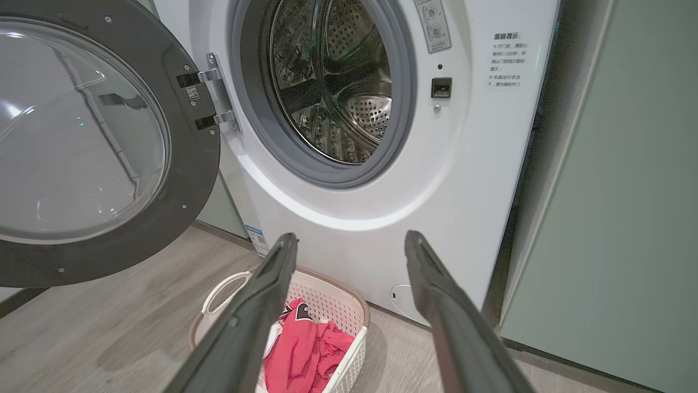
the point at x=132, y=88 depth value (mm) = 403
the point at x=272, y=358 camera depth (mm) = 473
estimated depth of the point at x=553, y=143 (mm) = 284
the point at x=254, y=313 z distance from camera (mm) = 70
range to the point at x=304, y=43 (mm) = 646
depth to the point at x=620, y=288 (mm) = 314
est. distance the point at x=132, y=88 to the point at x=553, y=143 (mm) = 582
